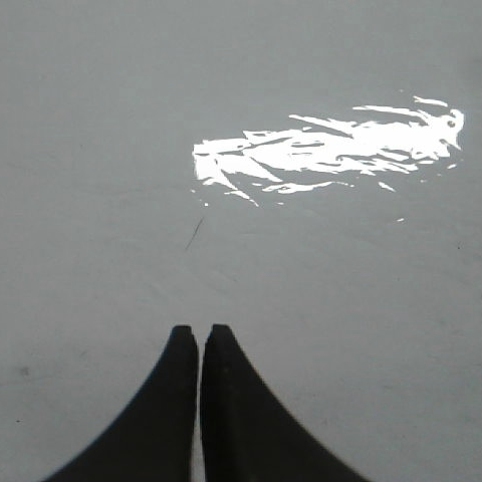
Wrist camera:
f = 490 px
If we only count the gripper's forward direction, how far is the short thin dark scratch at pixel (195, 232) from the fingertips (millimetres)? ~104 mm
